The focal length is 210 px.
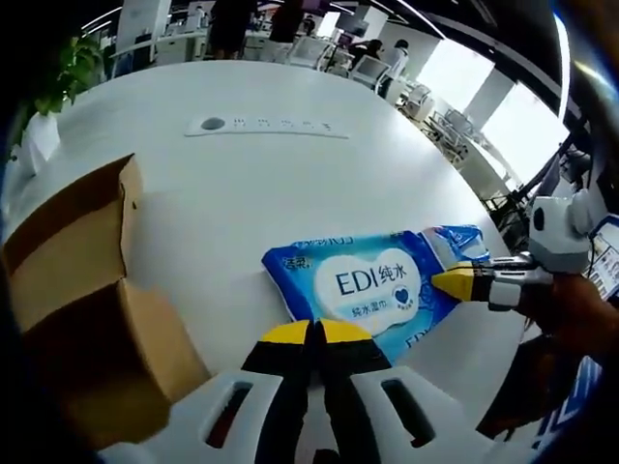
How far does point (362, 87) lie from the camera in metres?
0.764

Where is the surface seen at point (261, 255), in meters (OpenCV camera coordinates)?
(-0.052, 0.024, 0.184)

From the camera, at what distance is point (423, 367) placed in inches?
6.48

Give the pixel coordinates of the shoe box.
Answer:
[82, 319]

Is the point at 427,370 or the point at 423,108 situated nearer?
the point at 427,370

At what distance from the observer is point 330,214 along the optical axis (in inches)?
9.47

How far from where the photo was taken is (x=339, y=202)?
257 millimetres

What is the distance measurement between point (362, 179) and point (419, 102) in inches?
177.78

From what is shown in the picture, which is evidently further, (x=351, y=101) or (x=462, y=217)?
(x=351, y=101)

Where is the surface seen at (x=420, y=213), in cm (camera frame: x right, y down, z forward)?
(17.3, -2.9, 31.1)

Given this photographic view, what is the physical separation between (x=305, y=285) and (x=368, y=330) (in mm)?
60

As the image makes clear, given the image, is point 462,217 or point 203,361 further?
point 462,217

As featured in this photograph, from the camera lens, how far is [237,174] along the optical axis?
0.747 ft

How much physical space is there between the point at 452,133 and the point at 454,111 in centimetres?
59.0

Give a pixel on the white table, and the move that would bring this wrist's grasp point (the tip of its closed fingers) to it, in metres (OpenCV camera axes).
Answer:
(290, 174), offset (-0.032, -0.123, 0.132)

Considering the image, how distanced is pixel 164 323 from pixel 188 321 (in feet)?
0.082

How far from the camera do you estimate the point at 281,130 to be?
0.311 metres

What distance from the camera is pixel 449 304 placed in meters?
0.176

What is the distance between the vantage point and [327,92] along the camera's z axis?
1.733ft
